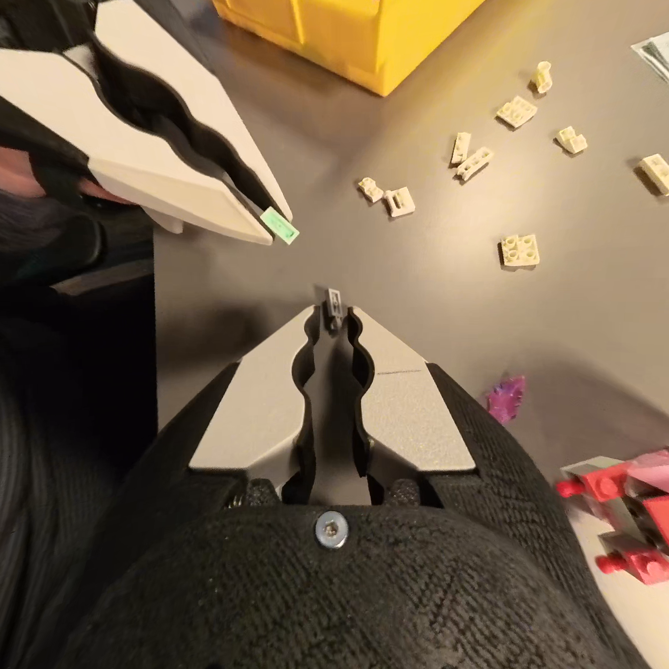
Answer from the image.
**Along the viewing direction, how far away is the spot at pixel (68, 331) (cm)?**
About 25.7 cm from the camera.

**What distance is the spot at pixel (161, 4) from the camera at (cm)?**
Depth: 11.2 cm.

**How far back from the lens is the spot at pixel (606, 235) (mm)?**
149 mm, roughly.

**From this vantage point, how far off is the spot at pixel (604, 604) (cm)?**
4.5 cm or so.

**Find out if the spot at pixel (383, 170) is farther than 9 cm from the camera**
yes

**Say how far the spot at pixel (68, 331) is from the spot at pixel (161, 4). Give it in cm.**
Just about 26.0 cm.

